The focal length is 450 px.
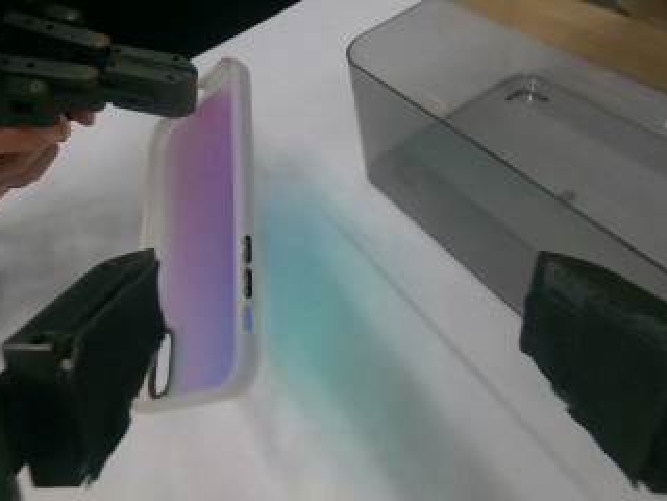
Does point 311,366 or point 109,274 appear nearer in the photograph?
point 109,274

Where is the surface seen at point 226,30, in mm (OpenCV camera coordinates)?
(-136, -278, 559)

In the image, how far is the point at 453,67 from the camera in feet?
1.069

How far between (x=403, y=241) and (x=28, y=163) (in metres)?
0.227

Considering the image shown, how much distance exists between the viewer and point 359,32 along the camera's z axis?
0.449m

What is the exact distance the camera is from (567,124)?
33.2 centimetres

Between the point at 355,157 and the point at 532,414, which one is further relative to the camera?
the point at 355,157

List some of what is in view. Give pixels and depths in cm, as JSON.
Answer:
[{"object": "case", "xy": [203, 230], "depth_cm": 18.5}]

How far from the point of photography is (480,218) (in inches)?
9.15

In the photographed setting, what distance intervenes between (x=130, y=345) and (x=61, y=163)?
41.2 centimetres

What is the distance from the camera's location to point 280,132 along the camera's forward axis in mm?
379

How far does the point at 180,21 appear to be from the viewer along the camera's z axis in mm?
552

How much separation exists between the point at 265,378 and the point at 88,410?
0.652 ft

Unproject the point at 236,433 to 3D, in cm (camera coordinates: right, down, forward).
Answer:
(-5.3, 9.9, 24.1)

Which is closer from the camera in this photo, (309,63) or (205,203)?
(205,203)

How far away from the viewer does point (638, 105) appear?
331 mm

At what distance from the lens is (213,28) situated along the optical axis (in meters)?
0.558
